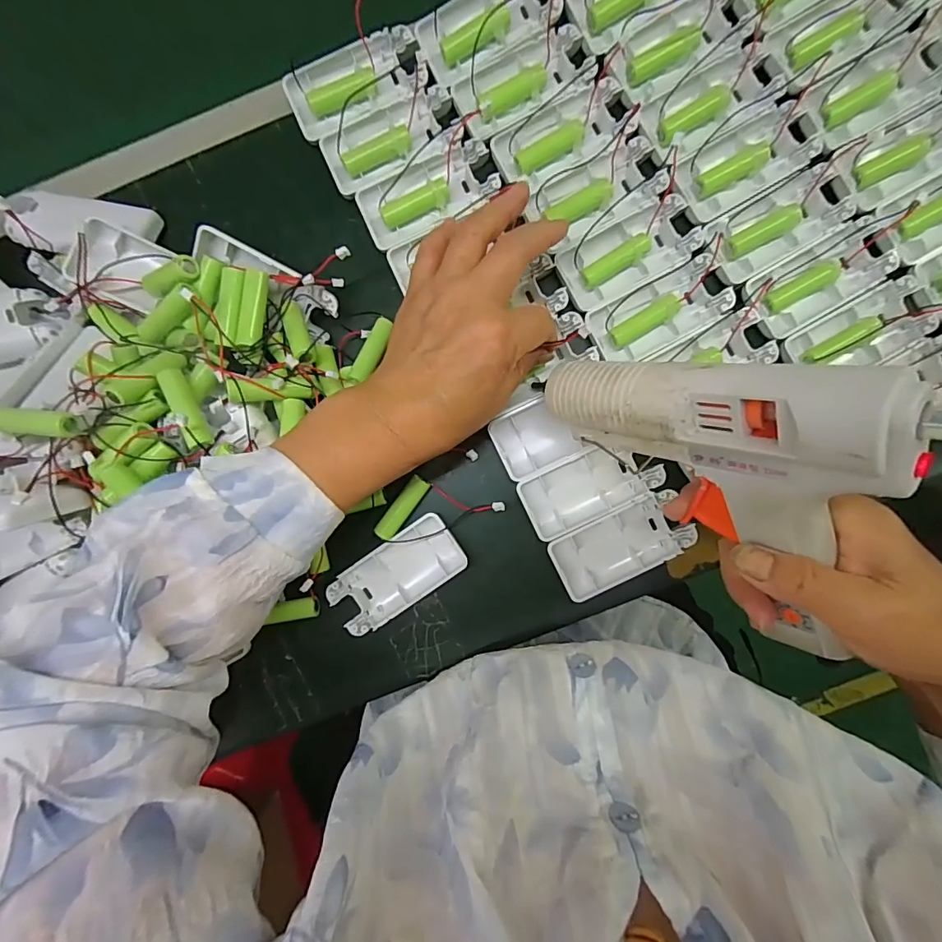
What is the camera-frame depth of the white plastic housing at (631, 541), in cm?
31.9
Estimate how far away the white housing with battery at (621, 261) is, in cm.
31.6
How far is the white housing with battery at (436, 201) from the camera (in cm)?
32.1
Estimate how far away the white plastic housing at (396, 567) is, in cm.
32.5
